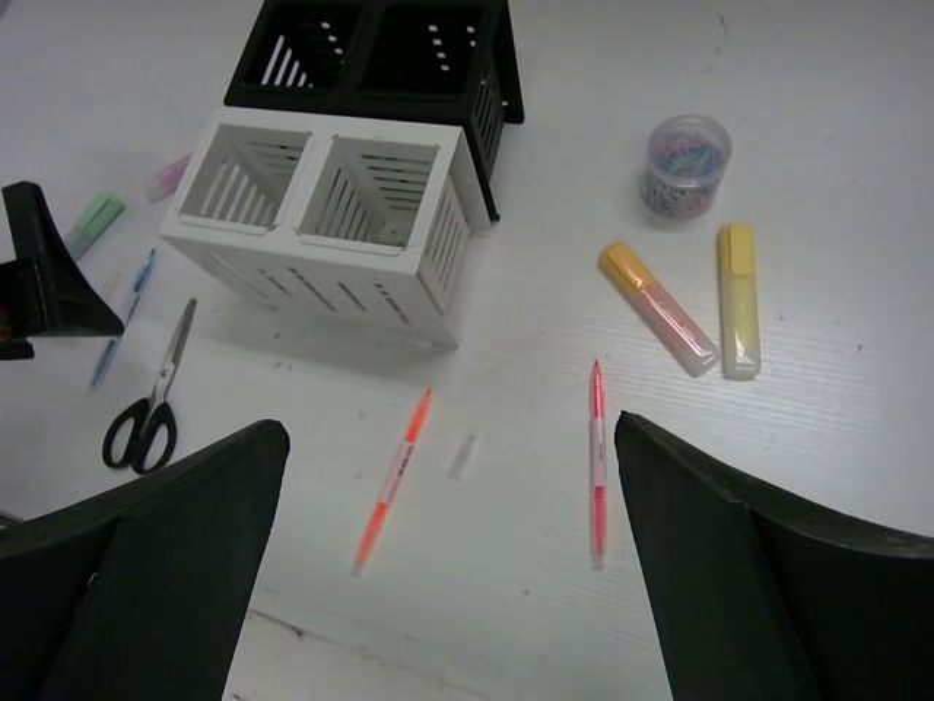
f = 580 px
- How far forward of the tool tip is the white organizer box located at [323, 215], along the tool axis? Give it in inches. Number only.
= 9.3
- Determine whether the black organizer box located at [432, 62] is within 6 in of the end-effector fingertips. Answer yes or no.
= No.
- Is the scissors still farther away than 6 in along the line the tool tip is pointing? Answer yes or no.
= Yes.
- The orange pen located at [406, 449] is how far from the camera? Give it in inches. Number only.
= 17.1
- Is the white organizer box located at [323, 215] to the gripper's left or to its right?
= left
